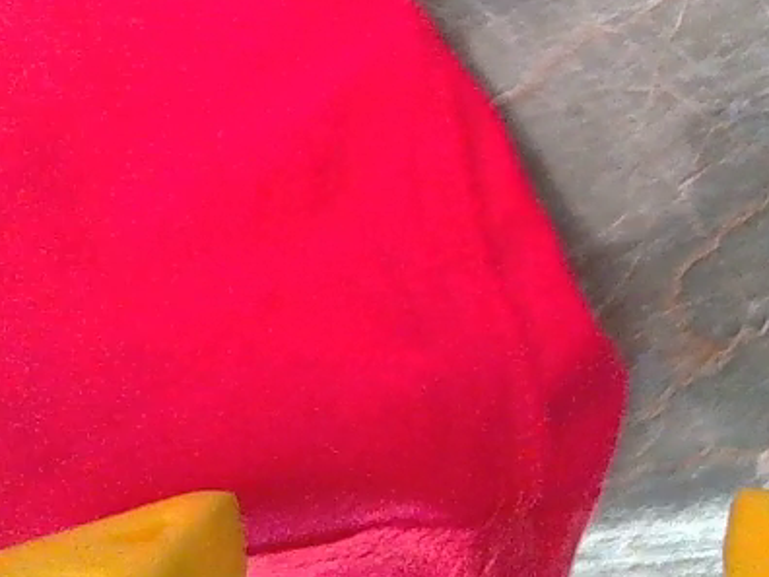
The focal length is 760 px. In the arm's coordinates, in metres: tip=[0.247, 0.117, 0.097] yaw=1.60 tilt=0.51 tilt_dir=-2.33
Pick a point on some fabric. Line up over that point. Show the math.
Fabric: at (199, 226)
Spot straight below the gripper: (606, 376)
Offset right in the picture ≈ -0.094 m
Offset up in the picture ≈ 0.030 m
Picture right, in the arm's axes = (cos(yaw), sin(yaw)) = (cos(1.60), sin(1.60)) = (-0.029, 1.000)
Picture up, in the arm's axes = (-sin(yaw), cos(yaw)) = (-1.000, -0.029)
Move = offset right · picture right + offset up · picture up = -0.094 · (-0.029, 1.000) + 0.030 · (-1.000, -0.029) = (-0.027, -0.095) m
Goal = tip + move = (0.247, 0.117) + (-0.027, -0.095) = (0.220, 0.022) m
Length of the move = √((-0.027)² + (-0.095)²) = 0.099 m
Lined up to begin with (within 0.02 m)? 0.099 ≥ 0.02, so no
